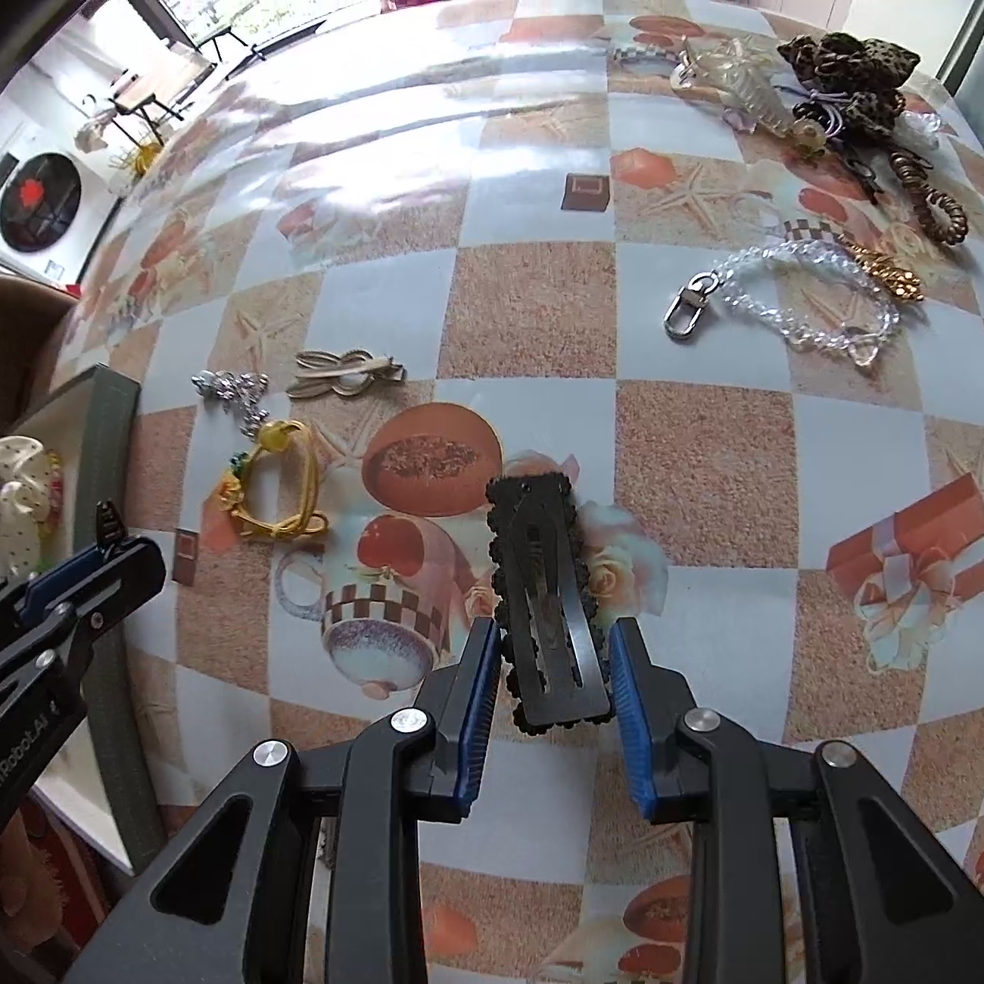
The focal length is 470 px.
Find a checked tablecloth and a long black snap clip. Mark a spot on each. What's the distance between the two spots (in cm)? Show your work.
Checked tablecloth: pixel (708, 484), depth: about 15.1 cm
Long black snap clip: pixel (546, 597), depth: about 12.2 cm
Gap in the image plane: about 6.3 cm
Depth gap = 15.1 - 12.2 = 2.9 cm
Straight-line distance = sqrt(gap in the image plane^2 + depth gap^2) = sqrt(6.3^2 + 2.9^2) = 6.9 cm
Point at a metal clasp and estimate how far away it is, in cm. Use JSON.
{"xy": [792, 296], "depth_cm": 15.6}
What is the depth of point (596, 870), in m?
0.14
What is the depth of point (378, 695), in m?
0.15
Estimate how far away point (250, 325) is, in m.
0.18
